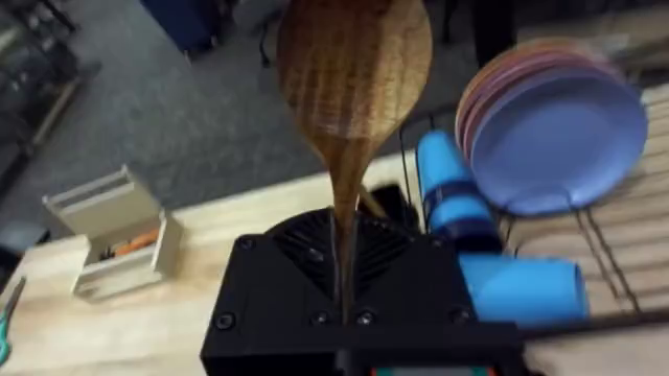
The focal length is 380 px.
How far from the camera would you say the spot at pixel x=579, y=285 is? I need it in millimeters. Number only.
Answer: 344
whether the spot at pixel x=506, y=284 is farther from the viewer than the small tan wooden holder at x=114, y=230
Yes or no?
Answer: no
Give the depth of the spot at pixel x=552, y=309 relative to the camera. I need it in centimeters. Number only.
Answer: 33.5
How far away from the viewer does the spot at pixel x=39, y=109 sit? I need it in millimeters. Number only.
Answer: 3591
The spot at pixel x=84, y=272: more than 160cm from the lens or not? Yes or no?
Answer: no
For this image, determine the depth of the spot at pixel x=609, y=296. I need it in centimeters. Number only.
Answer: 40.8
